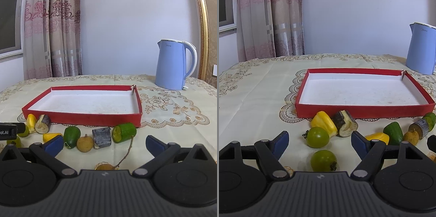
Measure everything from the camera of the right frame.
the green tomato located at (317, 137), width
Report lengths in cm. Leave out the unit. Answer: 3.5
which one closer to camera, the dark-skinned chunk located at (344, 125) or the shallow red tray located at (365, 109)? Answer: dark-skinned chunk
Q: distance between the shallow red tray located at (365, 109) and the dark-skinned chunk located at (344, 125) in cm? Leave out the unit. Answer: 6.0
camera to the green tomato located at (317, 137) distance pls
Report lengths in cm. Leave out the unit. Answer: 19.6
